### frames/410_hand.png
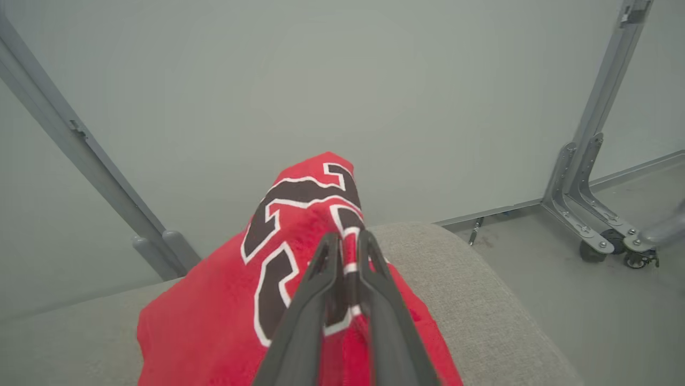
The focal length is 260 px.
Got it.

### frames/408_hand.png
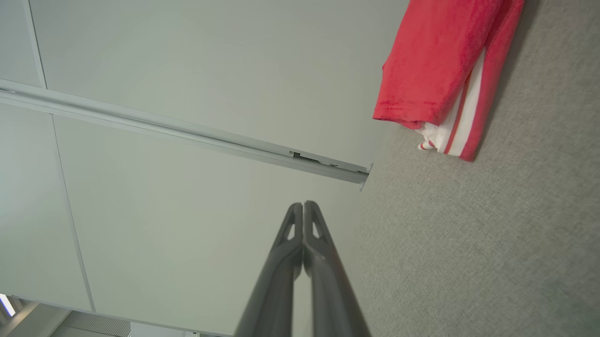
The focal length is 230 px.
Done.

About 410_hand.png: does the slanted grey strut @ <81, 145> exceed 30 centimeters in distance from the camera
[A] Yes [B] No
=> [A]
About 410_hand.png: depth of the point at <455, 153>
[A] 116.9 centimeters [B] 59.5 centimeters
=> [B]
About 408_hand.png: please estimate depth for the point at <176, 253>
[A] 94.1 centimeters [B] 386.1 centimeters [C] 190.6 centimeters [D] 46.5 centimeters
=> [A]
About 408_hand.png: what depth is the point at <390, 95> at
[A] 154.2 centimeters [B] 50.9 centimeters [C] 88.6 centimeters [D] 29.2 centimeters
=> [D]
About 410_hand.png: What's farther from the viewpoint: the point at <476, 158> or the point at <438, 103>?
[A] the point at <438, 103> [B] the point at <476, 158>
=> [B]
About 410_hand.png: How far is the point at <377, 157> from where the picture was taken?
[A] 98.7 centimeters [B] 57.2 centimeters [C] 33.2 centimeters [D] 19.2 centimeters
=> [B]
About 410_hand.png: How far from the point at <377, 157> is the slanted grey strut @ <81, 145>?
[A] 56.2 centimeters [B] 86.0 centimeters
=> [A]
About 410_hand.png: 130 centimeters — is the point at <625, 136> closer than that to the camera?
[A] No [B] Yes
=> [B]
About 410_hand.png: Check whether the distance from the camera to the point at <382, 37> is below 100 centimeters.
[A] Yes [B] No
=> [A]
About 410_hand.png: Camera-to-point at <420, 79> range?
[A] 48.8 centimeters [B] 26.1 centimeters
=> [A]
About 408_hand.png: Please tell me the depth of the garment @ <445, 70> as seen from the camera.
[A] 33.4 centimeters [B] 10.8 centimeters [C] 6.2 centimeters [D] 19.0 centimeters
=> [D]
